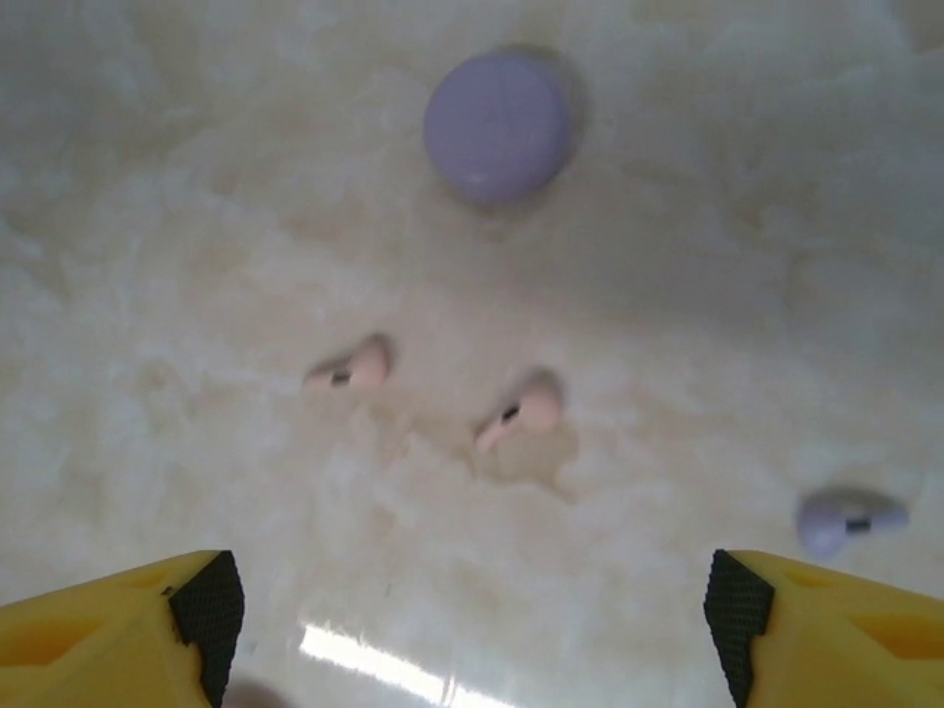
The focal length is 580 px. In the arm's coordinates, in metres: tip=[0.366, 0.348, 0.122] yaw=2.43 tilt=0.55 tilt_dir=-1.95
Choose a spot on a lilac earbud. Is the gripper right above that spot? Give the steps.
Lilac earbud: pixel (845, 521)
Going straight down, the gripper lands at: (536, 483)
Offset right in the image: about 0.094 m
Offset up in the image: about -0.008 m
Image right, in the arm's axes = (cos(yaw), sin(yaw)) = (cos(2.43), sin(2.43)) = (-0.757, 0.653)
Image up, in the arm's axes = (-sin(yaw), cos(yaw)) = (-0.653, -0.757)
Move = offset right * image right + offset up * image up = 0.094 * (-0.757, 0.653) + (-0.008) * (-0.653, -0.757) = (-0.066, 0.067) m
New position = tip + move = (0.366, 0.348) + (-0.066, 0.067) = (0.300, 0.415) m
Distance to move = sqrt((-0.066)^2 + 0.067^2) = 0.094 m
Lined up (within 0.02 m)? 0.094 >= 0.02, so no
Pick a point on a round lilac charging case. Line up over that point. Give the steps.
Round lilac charging case: pixel (499, 126)
Going straight down, the gripper lands at: (536, 483)
Offset right in the image: about -0.010 m
Offset up in the image: about 0.123 m
Image right, in the arm's axes = (cos(yaw), sin(yaw)) = (cos(2.43), sin(2.43)) = (-0.757, 0.653)
Image up, in the arm's axes = (-sin(yaw), cos(yaw)) = (-0.653, -0.757)
Move = offset right * image right + offset up * image up = -0.010 * (-0.757, 0.653) + 0.123 * (-0.653, -0.757) = (-0.073, -0.100) m
New position = tip + move = (0.366, 0.348) + (-0.073, -0.100) = (0.293, 0.248) m
Distance to move = sqrt((-0.073)^2 + (-0.100)^2) = 0.124 m
Already lined up (within 0.02 m)? 0.124 >= 0.02, so no
